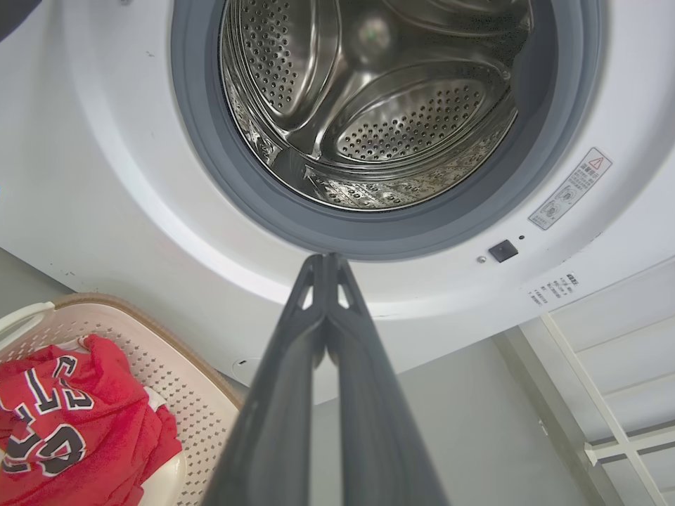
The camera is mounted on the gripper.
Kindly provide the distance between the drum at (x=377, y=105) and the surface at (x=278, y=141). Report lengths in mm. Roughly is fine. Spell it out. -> Two hundred nine millimetres
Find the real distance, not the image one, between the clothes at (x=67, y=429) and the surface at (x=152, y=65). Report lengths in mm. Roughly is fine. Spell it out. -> Three hundred forty-one millimetres
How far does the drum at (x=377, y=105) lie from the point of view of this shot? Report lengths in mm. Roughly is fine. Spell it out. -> Six hundred fifty-nine millimetres
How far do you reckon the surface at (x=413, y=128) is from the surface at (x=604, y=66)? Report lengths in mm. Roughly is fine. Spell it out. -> Four hundred fifty-five millimetres
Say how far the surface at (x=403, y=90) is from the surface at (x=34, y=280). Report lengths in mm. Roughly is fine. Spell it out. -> Six hundred sixty-six millimetres
